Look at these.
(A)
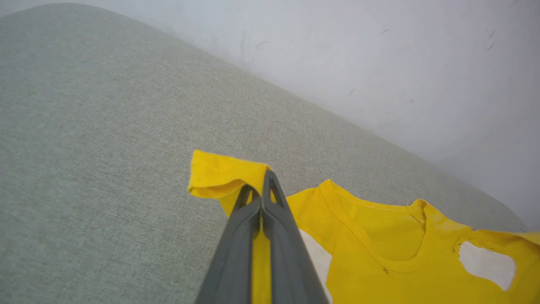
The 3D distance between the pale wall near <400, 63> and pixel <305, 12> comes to 216 millimeters.
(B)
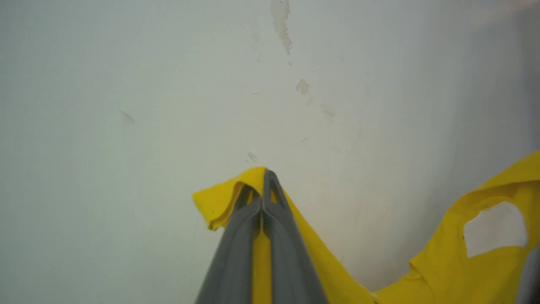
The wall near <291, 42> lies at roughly 280 millimeters from the camera.
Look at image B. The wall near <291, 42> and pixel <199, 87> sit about 142 millimeters from each other.
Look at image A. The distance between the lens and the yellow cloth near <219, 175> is 97 millimeters.
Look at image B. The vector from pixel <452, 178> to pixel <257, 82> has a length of 365 millimeters.
